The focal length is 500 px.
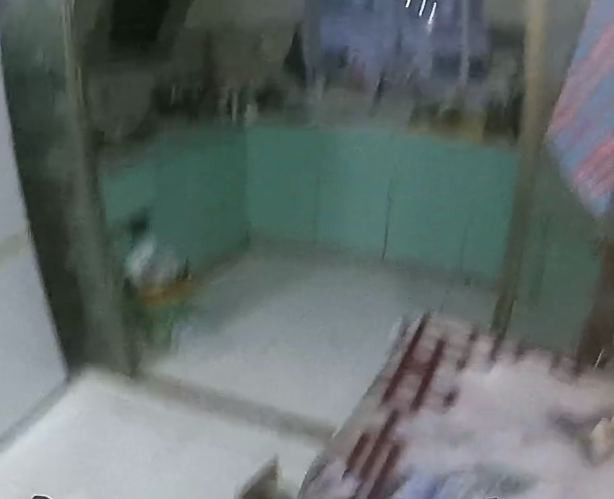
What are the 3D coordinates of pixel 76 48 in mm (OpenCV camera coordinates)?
(-671, -656, 1325)

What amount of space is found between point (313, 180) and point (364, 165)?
307 millimetres

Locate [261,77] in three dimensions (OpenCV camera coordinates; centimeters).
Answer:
(-27.5, -114.8, 314.2)

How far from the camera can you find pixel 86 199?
151.7 centimetres

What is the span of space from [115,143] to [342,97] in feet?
5.128

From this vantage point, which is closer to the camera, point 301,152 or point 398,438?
point 398,438

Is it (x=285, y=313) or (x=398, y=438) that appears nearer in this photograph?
(x=398, y=438)

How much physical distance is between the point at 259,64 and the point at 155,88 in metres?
0.730

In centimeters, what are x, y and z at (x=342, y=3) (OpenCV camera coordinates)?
(24.1, -156.7, 285.2)

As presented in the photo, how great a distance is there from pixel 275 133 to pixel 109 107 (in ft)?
2.936

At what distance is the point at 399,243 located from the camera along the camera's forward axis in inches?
104.22

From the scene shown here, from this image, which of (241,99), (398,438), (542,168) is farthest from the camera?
(241,99)

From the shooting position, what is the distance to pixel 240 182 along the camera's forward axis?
280.5 centimetres

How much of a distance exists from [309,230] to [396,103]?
37.38 inches

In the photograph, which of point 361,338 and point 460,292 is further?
point 460,292

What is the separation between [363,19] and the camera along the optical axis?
2.846 m

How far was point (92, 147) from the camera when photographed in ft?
4.836

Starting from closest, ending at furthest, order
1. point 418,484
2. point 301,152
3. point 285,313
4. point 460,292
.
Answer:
point 418,484 → point 285,313 → point 460,292 → point 301,152

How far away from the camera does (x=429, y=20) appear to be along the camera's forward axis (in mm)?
2697

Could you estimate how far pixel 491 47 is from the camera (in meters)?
2.554

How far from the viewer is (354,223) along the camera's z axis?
271.2 cm

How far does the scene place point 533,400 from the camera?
51.2 centimetres

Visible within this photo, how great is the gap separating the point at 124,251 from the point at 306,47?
6.021ft
